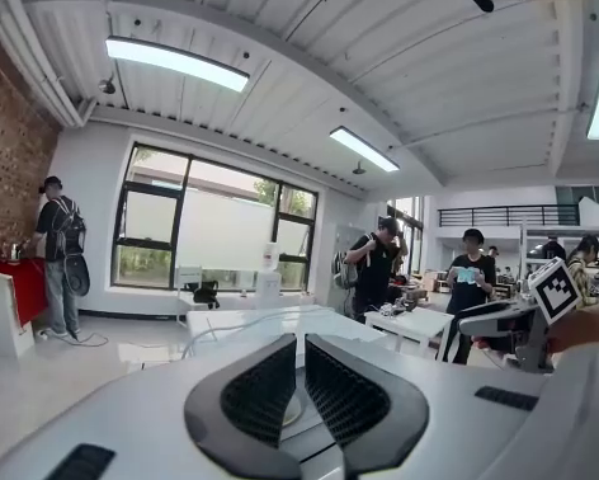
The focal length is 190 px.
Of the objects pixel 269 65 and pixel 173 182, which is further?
pixel 173 182

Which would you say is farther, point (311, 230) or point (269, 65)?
point (311, 230)

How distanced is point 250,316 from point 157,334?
2495 millimetres

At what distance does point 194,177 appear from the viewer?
9.286 feet

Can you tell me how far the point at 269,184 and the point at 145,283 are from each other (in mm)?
2716

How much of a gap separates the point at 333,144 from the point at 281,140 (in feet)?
2.612

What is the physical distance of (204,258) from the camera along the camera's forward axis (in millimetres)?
2964

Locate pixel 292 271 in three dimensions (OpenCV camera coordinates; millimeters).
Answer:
(-146, 647, 3942)

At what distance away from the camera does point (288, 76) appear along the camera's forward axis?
5.084 ft

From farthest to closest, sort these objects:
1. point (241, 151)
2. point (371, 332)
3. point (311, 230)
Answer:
point (311, 230), point (241, 151), point (371, 332)

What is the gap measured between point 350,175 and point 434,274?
4.526m

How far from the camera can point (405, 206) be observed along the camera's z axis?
17.065 feet

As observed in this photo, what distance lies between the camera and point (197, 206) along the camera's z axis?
2.873 meters

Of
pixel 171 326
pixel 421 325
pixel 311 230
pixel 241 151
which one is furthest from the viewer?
pixel 311 230

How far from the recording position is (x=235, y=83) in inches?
50.75

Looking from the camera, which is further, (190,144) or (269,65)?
(190,144)

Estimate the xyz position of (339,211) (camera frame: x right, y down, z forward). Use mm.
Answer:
(890, -639, 4198)

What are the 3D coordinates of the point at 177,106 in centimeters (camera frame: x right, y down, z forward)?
(-159.9, -175.2, 196.3)

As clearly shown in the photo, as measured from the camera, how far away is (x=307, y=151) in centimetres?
302.0

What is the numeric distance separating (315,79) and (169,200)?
2.607 metres

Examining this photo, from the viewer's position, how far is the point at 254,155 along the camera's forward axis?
2965 mm

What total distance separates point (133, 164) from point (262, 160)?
81.01 inches

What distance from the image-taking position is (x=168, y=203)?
8.594ft
